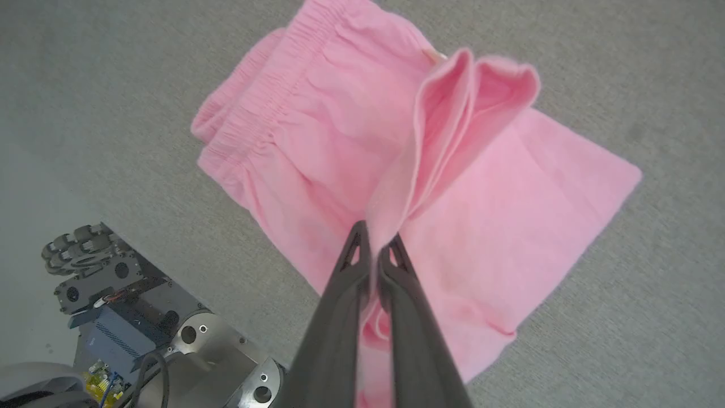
**Question:** What's the camera's distance to the garment @ 305,141, in millimetres? A rough figure will do. Reply in plain English.
**Answer:** It's 161 mm away.

**Question:** what is distance of the spot at pixel 656,263 to the camera
Use millimetres. A rough figure will do. Reply in plain English.
**Answer:** The depth is 159 mm.

**Question:** Depth estimate for the spot at pixel 483,263, please. Use millimetres. A rough figure will do. Reply in plain English.
**Answer:** Around 157 mm.

**Question:** Tell me if the spot at pixel 352,50 is nearer to the camera than 100 mm. True or false?
**Answer:** false

**Question:** Quick one: depth of the spot at pixel 310,66, in millimetres? A rough figure will do. Reply in plain English.
**Answer:** It's roughly 157 mm from the lens.

**Question:** Tell me if the spot at pixel 566,110 is beyond 87 mm from the camera. True or false?
**Answer:** true

**Question:** How far is the spot at pixel 310,86 from where the picture was taken, in millimetres? A rough figure will do. Reply in plain English.
**Answer:** It's about 158 mm away.

**Question:** what depth is the spot at pixel 166,144 at
Use millimetres. A rough figure will do. Reply in plain English.
**Answer:** That's 189 mm.

